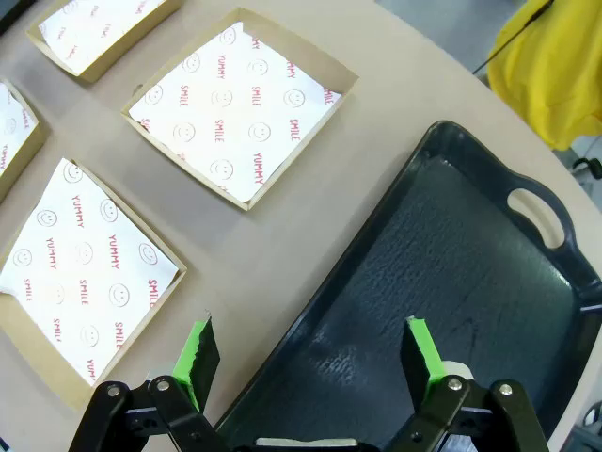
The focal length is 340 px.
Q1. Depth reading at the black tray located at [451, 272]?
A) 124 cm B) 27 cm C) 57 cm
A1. B)

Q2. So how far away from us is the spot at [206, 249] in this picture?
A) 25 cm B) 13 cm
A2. A)

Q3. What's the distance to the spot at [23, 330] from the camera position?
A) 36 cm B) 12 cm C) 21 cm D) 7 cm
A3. C)

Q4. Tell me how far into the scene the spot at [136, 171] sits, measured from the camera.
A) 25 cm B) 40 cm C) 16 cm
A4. A)

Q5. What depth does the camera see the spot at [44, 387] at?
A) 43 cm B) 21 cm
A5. B)

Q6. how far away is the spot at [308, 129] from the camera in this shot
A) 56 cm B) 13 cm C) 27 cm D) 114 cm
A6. C)

